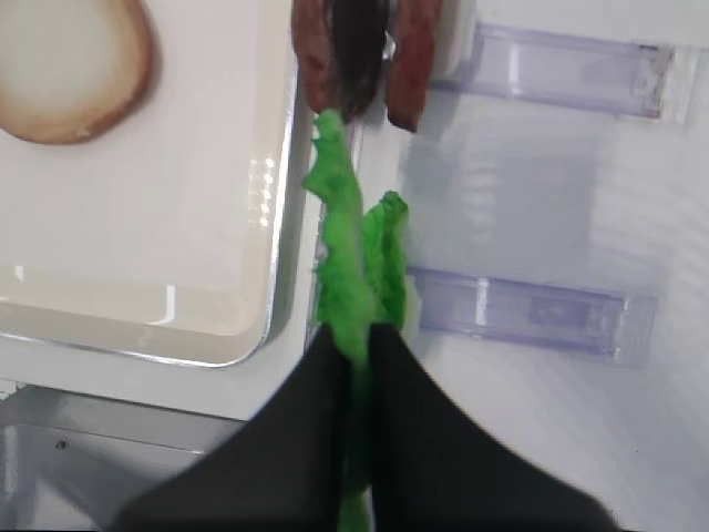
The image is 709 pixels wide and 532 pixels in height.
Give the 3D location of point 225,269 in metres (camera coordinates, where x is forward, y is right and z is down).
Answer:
(0.302, -0.074, 0.012)

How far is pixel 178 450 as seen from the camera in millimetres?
566

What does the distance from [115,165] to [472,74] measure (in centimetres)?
19.6

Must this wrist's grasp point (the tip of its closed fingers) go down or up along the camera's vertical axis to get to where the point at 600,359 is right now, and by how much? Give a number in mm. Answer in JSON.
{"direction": "down", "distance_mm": 36}

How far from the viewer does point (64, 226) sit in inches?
11.90

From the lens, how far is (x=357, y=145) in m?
0.289

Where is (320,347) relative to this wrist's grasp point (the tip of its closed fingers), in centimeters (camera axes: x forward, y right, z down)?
(-1.8, -0.7, -0.6)

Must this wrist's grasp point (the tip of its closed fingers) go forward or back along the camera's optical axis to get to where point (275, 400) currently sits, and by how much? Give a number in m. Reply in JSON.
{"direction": "back", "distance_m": 0.037}

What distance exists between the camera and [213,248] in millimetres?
301

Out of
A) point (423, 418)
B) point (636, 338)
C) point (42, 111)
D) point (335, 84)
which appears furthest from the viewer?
point (636, 338)

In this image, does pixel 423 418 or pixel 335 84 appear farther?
pixel 335 84

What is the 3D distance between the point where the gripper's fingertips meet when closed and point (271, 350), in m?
0.196

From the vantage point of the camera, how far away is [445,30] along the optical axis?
0.906 ft

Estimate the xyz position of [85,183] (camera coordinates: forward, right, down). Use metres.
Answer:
(0.298, -0.149, -0.036)

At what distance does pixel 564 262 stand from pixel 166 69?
9.23 inches

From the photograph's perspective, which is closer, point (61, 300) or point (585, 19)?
point (585, 19)

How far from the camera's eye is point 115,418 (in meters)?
0.559

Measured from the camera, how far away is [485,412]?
12.12 inches

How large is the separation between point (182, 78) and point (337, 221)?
0.211 m

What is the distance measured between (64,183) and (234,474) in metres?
0.283

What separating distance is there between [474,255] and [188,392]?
0.182 meters

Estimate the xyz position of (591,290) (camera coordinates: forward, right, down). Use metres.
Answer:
(0.293, 0.126, 0.023)

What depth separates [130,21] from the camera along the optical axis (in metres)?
0.265

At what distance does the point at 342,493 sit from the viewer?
4.01 inches

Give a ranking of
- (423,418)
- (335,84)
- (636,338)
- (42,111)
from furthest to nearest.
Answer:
(636,338) → (42,111) → (335,84) → (423,418)

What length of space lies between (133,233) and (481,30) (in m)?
0.214
